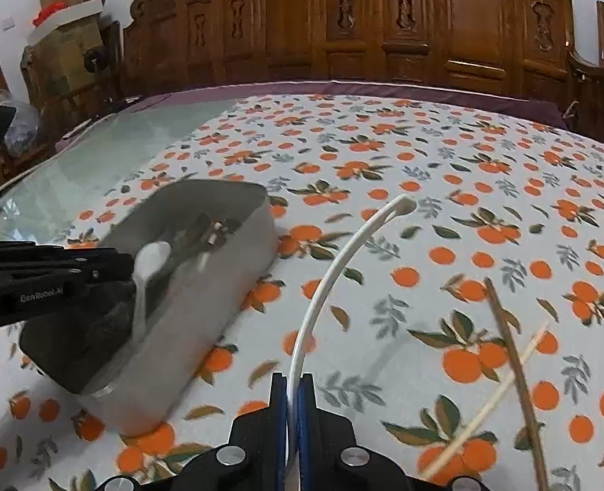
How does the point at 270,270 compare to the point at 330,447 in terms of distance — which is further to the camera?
the point at 270,270

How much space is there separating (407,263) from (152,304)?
0.202m

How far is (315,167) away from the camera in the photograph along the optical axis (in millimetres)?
417

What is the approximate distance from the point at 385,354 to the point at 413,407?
0.041 m

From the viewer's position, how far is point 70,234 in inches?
15.74

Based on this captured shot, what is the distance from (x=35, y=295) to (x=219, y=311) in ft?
0.410

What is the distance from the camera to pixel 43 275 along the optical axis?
0.138 meters

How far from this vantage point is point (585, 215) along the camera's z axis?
295 millimetres

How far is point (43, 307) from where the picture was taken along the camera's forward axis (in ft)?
0.429

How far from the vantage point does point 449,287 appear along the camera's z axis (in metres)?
0.245

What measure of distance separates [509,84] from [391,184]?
972 mm

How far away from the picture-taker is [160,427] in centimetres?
18.6

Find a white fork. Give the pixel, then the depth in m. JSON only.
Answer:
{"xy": [153, 257], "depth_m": 0.280}

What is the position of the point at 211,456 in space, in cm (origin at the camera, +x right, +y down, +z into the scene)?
(-2.1, 4.8, 7.0)

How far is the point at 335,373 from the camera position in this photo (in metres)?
0.204

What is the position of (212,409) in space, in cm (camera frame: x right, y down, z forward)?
(-5.4, 9.7, 19.3)

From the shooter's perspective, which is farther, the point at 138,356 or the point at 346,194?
the point at 346,194

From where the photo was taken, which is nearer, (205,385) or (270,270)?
(205,385)
